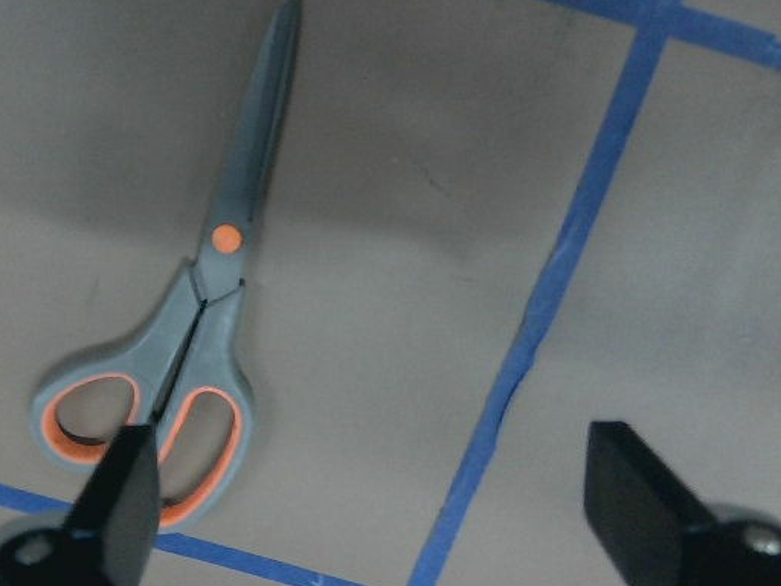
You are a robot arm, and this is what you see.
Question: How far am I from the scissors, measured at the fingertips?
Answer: Approximately 11.3 cm

